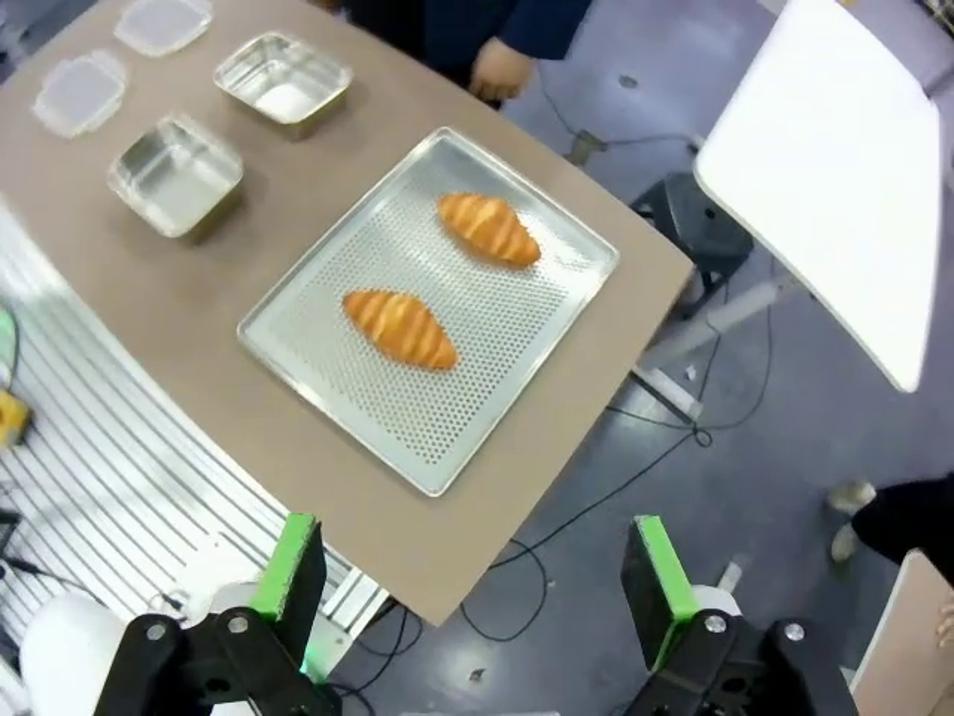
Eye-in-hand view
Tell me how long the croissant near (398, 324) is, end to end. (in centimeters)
12.7cm.

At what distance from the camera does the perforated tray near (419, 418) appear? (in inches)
24.3in.

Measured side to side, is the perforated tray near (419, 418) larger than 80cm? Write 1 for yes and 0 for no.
0

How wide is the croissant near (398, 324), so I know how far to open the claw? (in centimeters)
6.9cm.

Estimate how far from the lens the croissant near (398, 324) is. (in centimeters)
59.2cm.

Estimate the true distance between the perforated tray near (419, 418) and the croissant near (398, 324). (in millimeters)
111mm.

